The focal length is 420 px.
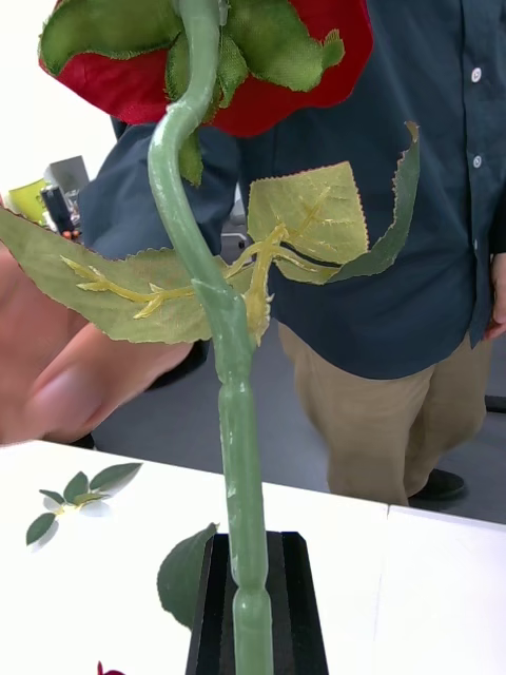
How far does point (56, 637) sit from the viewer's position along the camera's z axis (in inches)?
15.92

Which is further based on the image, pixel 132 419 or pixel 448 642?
pixel 132 419

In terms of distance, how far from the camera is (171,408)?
189.6 centimetres

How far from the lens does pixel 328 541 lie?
1.427ft

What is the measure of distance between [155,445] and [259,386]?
53.3cm

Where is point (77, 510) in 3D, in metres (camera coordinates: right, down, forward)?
(-0.221, 0.224, 0.535)

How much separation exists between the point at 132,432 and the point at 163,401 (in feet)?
0.72

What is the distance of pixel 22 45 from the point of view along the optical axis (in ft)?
7.25

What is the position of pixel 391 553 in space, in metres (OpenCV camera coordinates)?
(0.144, 0.215, 0.412)

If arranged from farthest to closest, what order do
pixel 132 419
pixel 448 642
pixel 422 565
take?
pixel 132 419 → pixel 422 565 → pixel 448 642

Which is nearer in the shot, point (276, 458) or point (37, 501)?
point (37, 501)

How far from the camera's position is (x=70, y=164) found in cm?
241.8

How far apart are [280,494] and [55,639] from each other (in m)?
0.27

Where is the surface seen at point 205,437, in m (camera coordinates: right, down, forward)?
(-0.175, 0.401, 1.693)

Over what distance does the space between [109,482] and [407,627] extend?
39.1 cm

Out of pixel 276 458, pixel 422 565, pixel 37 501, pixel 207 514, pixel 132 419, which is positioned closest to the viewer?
pixel 422 565

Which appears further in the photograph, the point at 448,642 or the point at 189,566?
the point at 189,566

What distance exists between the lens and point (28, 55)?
2246 millimetres

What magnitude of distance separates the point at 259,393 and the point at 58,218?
1247mm

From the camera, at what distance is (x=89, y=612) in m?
0.42

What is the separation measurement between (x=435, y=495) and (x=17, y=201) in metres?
2.38

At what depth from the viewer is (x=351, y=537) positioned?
1.422ft

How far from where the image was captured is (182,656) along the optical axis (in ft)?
1.21
